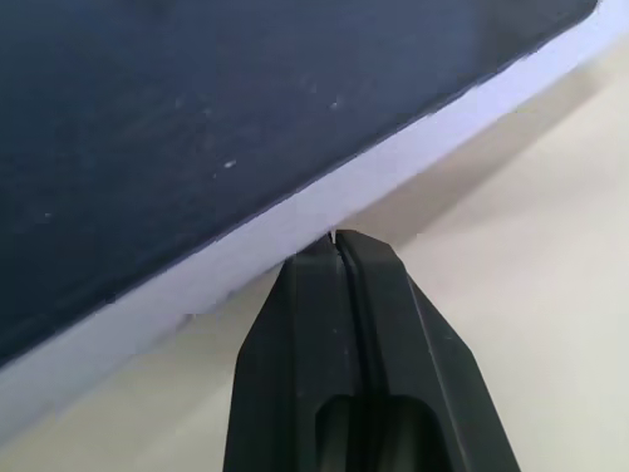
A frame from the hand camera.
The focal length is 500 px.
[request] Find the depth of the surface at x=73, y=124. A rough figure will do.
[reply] 7 centimeters from the camera.
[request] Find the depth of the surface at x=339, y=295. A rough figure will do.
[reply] 7 centimeters from the camera.
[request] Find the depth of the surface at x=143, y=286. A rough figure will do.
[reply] 7 centimeters from the camera.
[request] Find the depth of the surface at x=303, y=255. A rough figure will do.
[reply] 8 centimeters from the camera.
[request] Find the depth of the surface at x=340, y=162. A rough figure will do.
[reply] 9 centimeters from the camera.
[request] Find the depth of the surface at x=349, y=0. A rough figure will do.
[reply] 9 centimeters from the camera.
